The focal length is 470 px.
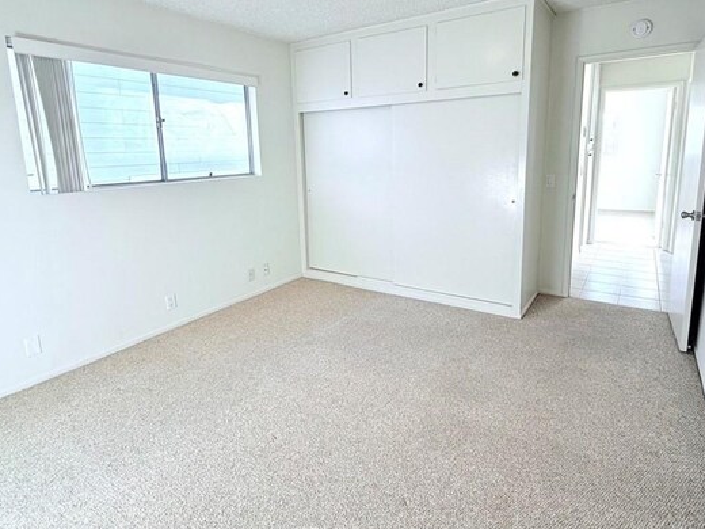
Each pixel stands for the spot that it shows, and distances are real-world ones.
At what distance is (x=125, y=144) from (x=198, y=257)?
104 centimetres

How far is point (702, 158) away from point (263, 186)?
3417 millimetres

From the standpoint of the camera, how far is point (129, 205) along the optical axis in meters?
3.36

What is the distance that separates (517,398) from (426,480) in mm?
872

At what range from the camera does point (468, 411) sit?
97.1 inches

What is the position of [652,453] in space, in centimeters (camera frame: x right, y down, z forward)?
(134, 85, 207)

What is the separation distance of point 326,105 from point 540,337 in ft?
9.27

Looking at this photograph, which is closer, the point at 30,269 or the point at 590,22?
the point at 30,269

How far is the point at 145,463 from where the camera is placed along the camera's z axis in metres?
2.16

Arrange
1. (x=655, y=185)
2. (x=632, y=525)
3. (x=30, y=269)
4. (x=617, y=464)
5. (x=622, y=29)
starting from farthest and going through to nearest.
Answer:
1. (x=655, y=185)
2. (x=622, y=29)
3. (x=30, y=269)
4. (x=617, y=464)
5. (x=632, y=525)

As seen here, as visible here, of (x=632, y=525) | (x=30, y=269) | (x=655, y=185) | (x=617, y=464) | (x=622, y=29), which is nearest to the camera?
(x=632, y=525)

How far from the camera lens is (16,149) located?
8.91ft

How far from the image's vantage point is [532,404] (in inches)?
98.6

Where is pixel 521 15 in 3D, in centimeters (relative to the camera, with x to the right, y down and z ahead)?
(119, -176, 327)

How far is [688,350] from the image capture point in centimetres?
303

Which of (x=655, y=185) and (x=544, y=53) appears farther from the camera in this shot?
(x=655, y=185)

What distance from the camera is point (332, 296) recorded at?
449 centimetres

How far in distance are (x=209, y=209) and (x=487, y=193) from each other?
90.7 inches

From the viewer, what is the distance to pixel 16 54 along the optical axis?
266 cm

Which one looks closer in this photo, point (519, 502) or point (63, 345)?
point (519, 502)

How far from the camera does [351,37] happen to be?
4121 mm

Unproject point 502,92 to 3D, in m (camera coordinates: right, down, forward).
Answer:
(1.12, -1.28, 3.46)

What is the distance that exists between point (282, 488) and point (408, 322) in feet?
6.60
